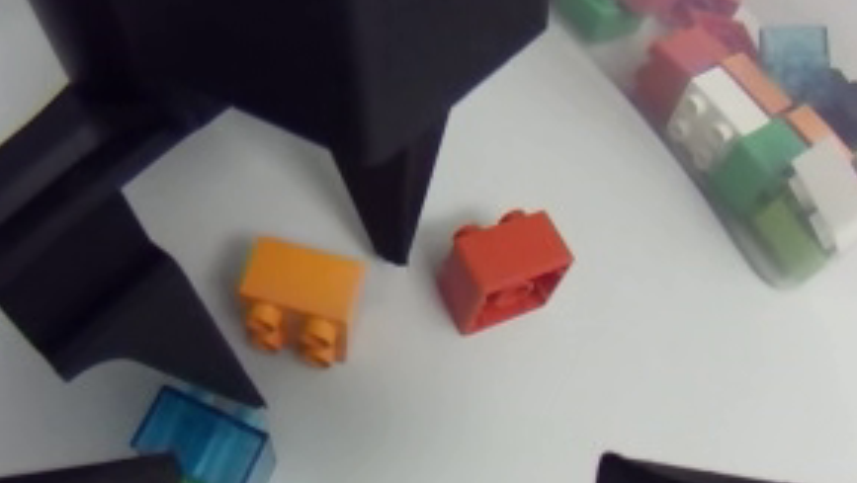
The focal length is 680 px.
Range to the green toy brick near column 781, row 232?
0.219 meters

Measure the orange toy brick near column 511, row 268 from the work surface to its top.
0.032 meters

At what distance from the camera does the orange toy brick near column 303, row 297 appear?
0.181 meters

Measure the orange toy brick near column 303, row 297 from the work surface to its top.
0.031 meters

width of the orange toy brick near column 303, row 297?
0.031 meters

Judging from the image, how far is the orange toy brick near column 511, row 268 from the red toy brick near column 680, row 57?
0.117 meters

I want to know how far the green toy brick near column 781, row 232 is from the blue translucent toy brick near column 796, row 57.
0.068 meters

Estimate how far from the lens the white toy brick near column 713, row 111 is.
0.227 meters

